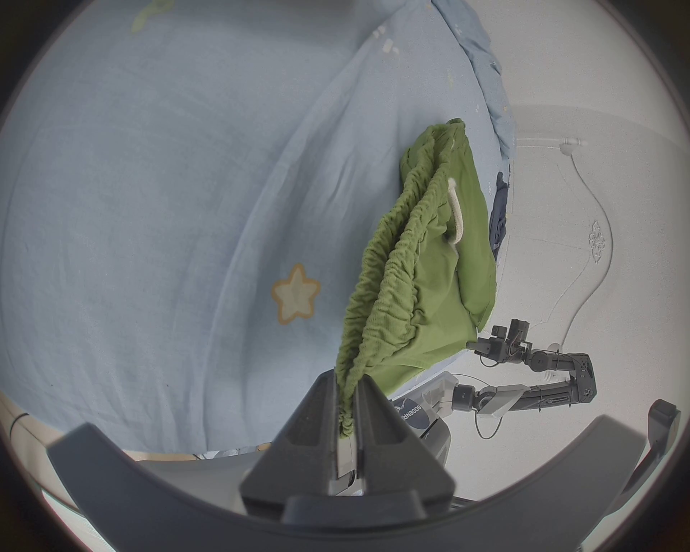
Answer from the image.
### Please report the distance between the lens and the surface at column 321, row 157. Report lengths in metres. Leave out the unit.
0.104

### the camera and the surface at column 289, row 138 more than 0.05 m apart? Answer yes or no.
Yes

### Need the camera-distance difference: the surface at column 323, row 354 minus the surface at column 185, row 380. Report lengths in metres. Leave out the unit.
0.066

### The surface at column 313, row 258 is how far from the camera? Report lengths in metres. Leave out the unit.
0.118

### I want to know how far the surface at column 250, row 219 is from the camera. Report lengths in metres. Leave out the unit.
0.087

